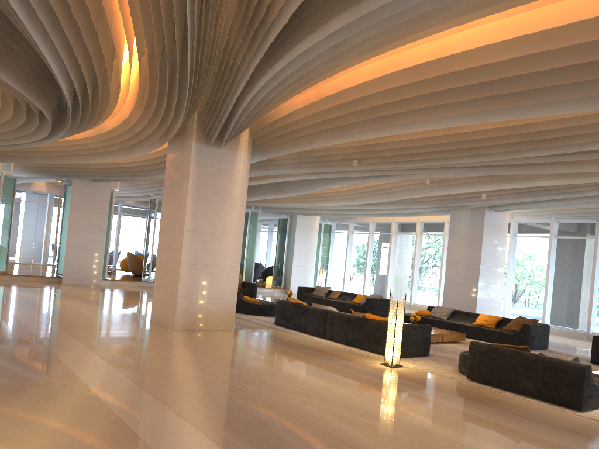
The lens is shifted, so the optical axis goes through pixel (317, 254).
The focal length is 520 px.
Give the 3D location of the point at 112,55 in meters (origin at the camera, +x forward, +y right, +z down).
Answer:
(7.59, -3.00, -2.92)

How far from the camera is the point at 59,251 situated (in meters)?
17.9

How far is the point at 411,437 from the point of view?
4.76 meters

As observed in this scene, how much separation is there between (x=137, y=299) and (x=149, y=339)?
6.40 m

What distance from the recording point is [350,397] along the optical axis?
596 centimetres

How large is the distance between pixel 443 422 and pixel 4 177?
16412 millimetres

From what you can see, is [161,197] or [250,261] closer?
[161,197]

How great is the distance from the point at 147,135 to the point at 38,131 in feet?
7.43

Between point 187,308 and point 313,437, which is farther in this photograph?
point 187,308

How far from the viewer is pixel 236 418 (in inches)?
190

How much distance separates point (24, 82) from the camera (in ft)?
23.9

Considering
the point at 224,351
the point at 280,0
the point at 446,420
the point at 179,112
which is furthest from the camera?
the point at 179,112

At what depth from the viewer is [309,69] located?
585cm

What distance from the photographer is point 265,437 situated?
4399 mm

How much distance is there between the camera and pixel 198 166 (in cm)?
974

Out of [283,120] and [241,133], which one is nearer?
[283,120]

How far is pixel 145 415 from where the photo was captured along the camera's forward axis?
15.3 feet

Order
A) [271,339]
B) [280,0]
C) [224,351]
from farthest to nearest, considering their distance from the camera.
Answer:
[271,339] > [224,351] > [280,0]

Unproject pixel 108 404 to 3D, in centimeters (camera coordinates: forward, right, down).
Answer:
(488, -197, 141)

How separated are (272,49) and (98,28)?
199 centimetres

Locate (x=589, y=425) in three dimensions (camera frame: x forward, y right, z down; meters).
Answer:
(5.76, 3.02, 1.90)

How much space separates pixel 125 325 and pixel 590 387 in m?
7.65

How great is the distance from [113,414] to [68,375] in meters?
1.54
